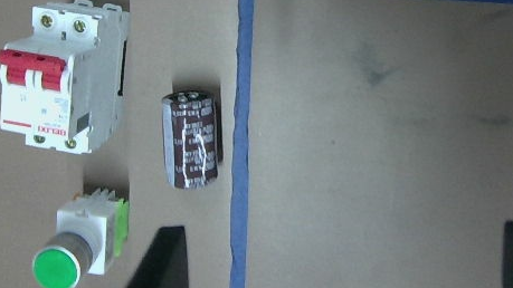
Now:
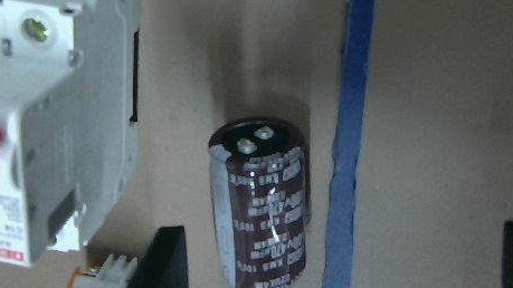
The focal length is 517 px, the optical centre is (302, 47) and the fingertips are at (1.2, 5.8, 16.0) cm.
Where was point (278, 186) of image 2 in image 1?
[198, 118]
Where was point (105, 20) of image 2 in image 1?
[111, 28]
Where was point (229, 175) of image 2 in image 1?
[172, 112]
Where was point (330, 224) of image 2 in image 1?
[234, 159]
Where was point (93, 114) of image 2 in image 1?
[101, 76]
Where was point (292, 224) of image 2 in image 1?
[207, 144]
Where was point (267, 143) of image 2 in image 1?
[194, 98]
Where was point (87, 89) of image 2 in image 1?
[100, 62]
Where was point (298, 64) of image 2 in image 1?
[213, 59]
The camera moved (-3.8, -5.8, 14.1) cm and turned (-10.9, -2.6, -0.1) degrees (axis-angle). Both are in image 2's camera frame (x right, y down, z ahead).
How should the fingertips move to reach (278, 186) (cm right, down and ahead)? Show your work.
Match in image 1: (198, 118)
Lens distortion: small
With the camera's turn undone = (198, 118) rotated by (10.9, 2.6, 0.1) degrees = (223, 19)
Shift in y = 19 − 186 = -167 px
Pixels from centre = 19 − 47 = -28 px
Depth = (focal length × move down − pixels from centre × move ahead) / shift = (517 × (-5.8) − (-28) × 14.1) / (-167) = (-2998.6 − (-394.8)) / (-167) = -2603.8 / (-167) = 15.6 cm
Right of the camera = (x − centre x) × depth / focal length = (278 − 302) × 15.6 / 517 = -0.7 cm
Down from the camera = (y − centre y) × depth / focal length = (186 − 47) × 15.6 / 517 = 4.2 cm
Offset = (right, down, depth) − fingertips = (-0.7, 4.2, 15.6) − (1.2, 5.8, 16.0) = (-1.9, -1.6, -0.4) cm
Is that point where the fingertips would close? maybe
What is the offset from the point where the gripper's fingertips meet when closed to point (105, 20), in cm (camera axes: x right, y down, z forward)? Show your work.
Match in image 1: (111, 28)
Lens distortion: small
With the camera's turn undone = (111, 28) rotated by (10.9, 2.6, 0.1) degrees = (133, -72)
Shift in y = -72 − 20 = -92 px
Pixels from centre = -72 − 47 = -119 px
Depth = (focal length × move down − pixels from centre × move ahead) / shift = (517 × (-5.8) − (-119) × 14.1) / (-92) = (-2998.6 − (-1677.9)) / (-92) = -1320.7 / (-92) = 14.4 cm
Right of the camera = (x − centre x) × depth / focal length = (105 − 302) × 14.4 / 517 = -5.5 cm
Down from the camera = (y − centre y) × depth / focal length = (20 − 47) × 14.4 / 517 = -0.8 cm
Offset = (right, down, depth) − fingertips = (-5.5, -0.8, 14.4) − (1.2, 5.8, 16.0) = (-6.7, -6.6, -1.6) cm
Is that point where the fingertips would close? no
